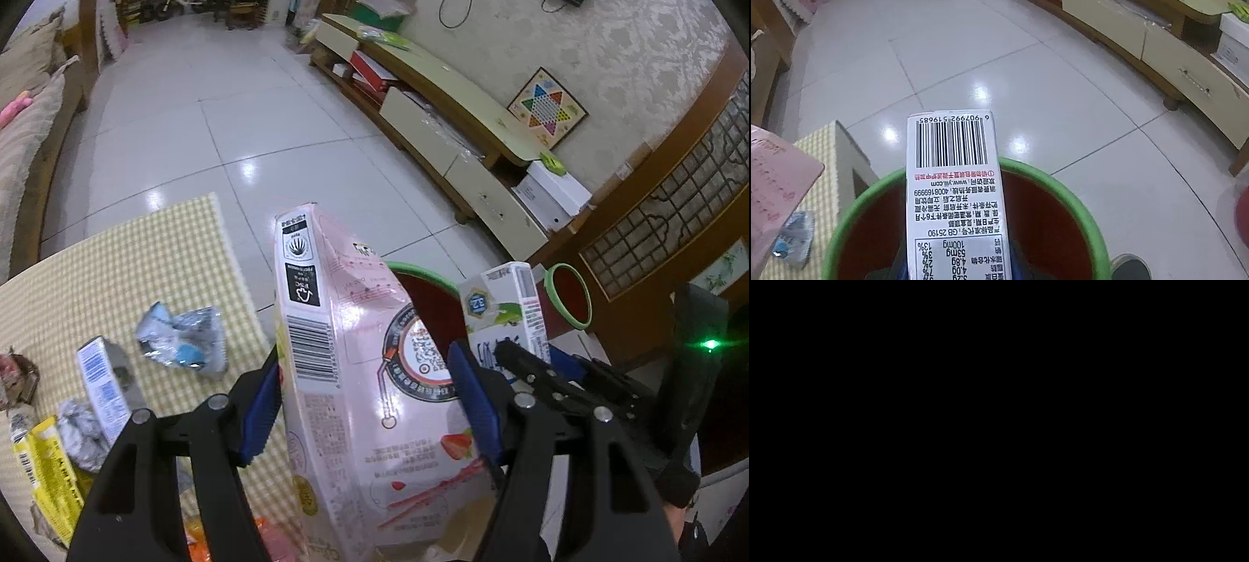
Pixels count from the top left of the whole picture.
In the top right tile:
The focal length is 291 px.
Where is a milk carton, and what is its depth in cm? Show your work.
Pixel: (958, 238)
Edge pixels: (908, 250), (1009, 244)
Size in the image = sqrt((1009 - 908)**2 + (250 - 244)**2) = 101 px
True size ~ 3.8 cm
Depth = focal length * true size / size in the image = 291 * 3.8 / 101 = 10.9 cm
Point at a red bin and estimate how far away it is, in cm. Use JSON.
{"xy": [847, 233], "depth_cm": 26.1}
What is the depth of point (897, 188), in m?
0.29
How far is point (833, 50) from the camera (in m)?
1.63
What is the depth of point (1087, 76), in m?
0.97
